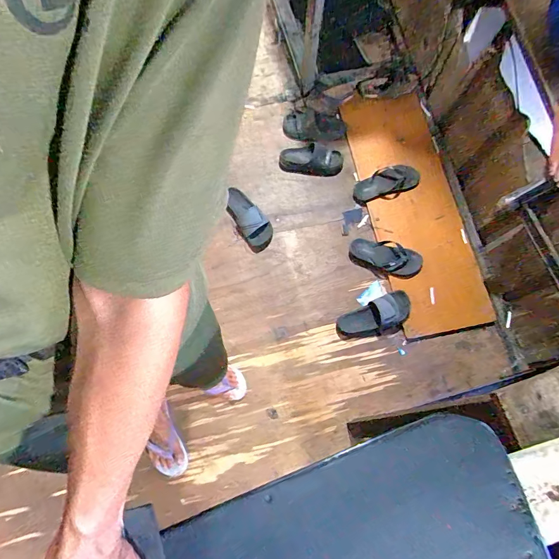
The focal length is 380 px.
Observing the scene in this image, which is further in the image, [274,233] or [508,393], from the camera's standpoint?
[274,233]

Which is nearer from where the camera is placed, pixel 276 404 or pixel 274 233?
pixel 276 404

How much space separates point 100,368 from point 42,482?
1.31 metres

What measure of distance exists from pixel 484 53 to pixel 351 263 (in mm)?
872

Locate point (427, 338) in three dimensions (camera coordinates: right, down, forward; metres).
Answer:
(0.592, 0.236, 1.494)

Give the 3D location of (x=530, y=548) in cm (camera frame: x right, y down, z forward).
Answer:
(28.7, 30.7, 42.1)

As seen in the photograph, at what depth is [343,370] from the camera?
1.35 m

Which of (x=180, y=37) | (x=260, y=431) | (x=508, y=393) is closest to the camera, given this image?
(x=180, y=37)

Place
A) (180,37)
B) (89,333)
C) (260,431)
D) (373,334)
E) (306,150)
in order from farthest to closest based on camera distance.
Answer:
1. (306,150)
2. (373,334)
3. (260,431)
4. (89,333)
5. (180,37)

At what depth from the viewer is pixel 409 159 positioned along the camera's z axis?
158.1 centimetres

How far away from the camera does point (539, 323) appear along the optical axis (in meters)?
1.32

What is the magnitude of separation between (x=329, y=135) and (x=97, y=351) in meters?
1.62

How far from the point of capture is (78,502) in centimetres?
30.2

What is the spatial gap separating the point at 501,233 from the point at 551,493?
1.01m

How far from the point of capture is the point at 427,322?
60.23 inches

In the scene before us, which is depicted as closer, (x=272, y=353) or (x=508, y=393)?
(x=508, y=393)

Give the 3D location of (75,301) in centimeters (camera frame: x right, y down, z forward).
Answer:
(-13.8, 1.5, 26.1)

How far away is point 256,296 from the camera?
1448mm

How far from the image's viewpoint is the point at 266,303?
1429 mm

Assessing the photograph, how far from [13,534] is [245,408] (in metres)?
0.78

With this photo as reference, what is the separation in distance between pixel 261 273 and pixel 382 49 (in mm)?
1354

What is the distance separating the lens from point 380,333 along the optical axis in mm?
1416

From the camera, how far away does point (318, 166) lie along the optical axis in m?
1.69
